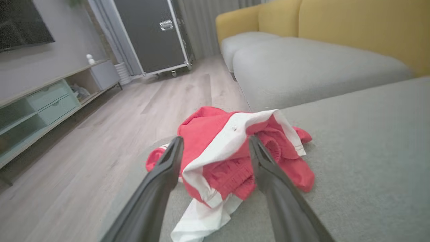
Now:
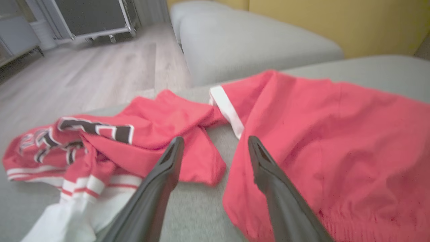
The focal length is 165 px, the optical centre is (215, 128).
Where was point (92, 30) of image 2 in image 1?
[159, 67]
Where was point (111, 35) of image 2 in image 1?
[173, 70]
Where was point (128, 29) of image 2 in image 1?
[187, 64]
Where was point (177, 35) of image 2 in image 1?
[230, 66]
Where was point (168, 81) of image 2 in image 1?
[224, 106]
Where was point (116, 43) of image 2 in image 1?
[177, 76]
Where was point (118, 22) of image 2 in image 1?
[179, 59]
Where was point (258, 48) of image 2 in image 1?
[317, 73]
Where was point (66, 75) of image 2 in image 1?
[140, 104]
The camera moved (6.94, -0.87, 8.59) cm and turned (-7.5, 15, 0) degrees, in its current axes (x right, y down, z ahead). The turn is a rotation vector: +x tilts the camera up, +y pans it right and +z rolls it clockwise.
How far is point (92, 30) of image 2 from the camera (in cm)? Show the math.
Same point in image 1: (159, 67)
Lens distortion: too large to triangulate
Depth by eye: about 192.6 cm
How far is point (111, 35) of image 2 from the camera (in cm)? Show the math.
Same point in image 1: (173, 70)
Lens distortion: small
With the camera's turn undone = (173, 70) rotated by (7.5, -15, 0) degrees = (118, 36)
Shift in x = 118 - 111 = 7 px, too small to triangulate
Depth by eye: about 207.0 cm
